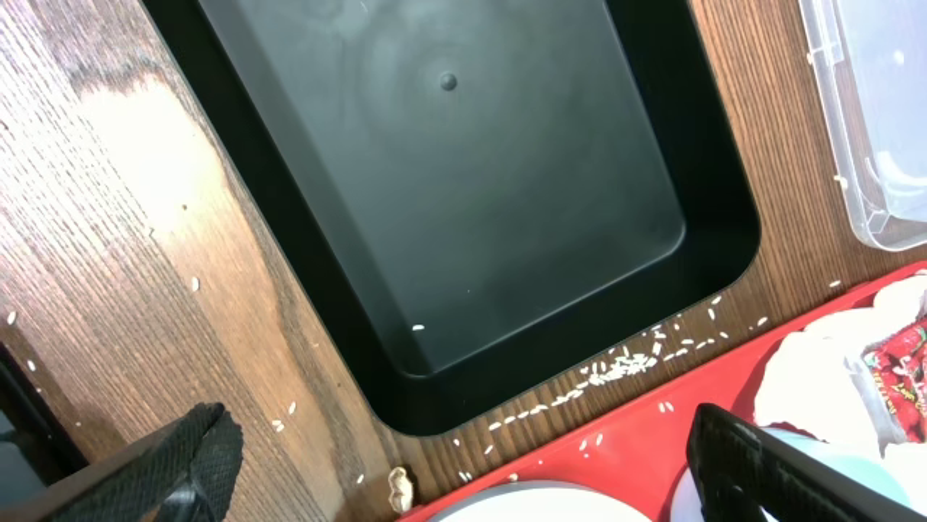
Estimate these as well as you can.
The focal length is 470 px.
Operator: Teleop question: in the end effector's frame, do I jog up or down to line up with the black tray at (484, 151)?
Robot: Up.
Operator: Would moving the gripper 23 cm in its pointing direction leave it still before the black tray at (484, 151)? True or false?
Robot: False.
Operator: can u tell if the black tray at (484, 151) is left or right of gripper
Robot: right
